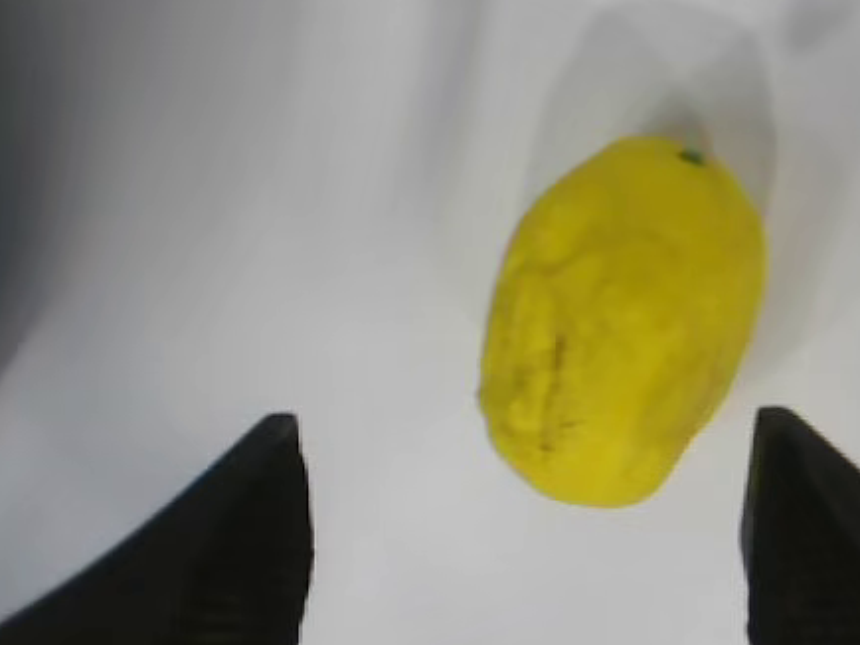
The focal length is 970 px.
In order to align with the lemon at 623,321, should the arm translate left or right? right
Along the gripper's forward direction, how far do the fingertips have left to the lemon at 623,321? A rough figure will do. about 2 inches
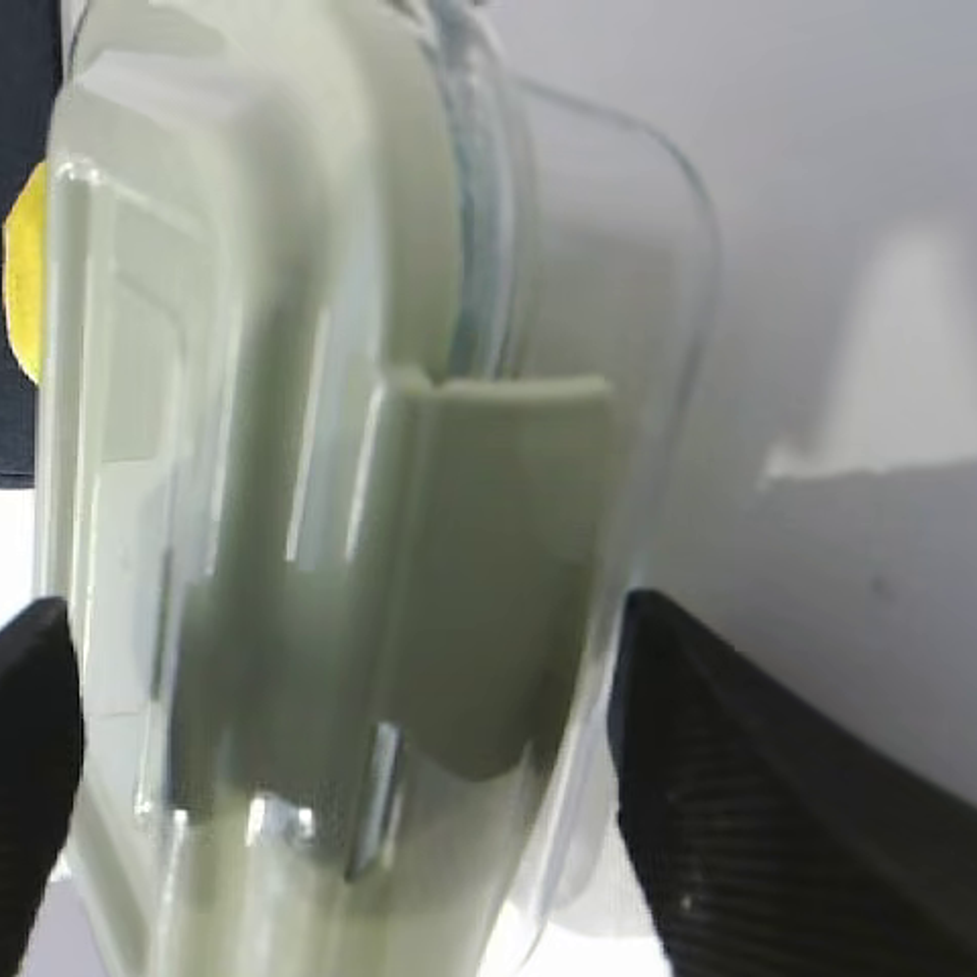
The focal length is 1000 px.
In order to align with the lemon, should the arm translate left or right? left
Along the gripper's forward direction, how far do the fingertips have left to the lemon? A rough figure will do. about 6 inches
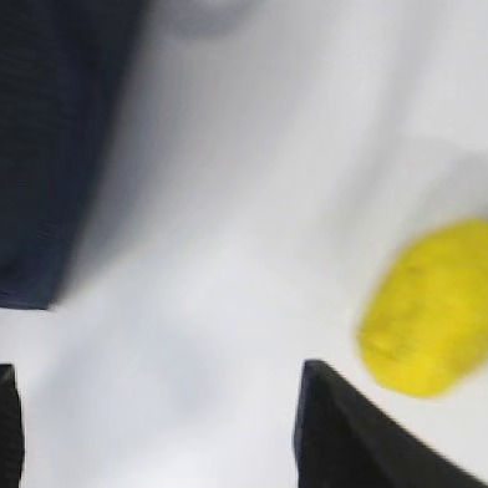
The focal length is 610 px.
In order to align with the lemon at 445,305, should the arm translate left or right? right
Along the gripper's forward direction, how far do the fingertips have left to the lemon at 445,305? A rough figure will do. about 3 inches
